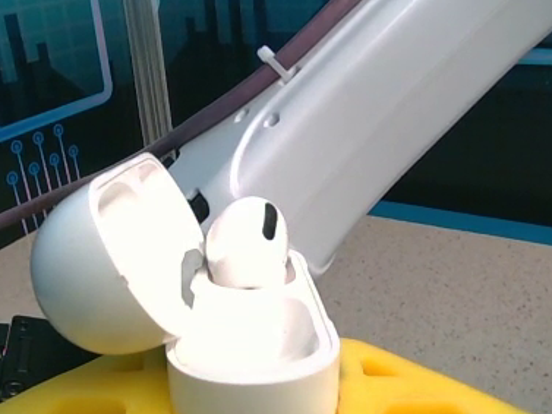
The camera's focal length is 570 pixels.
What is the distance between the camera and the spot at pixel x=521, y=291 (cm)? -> That's 60 cm.
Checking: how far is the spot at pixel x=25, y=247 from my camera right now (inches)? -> It's about 29 in away.
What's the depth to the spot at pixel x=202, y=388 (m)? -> Looks like 0.06 m.
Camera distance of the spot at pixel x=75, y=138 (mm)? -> That's 833 mm.
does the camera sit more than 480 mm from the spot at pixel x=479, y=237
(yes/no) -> Yes.
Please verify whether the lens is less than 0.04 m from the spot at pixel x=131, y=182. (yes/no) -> No.
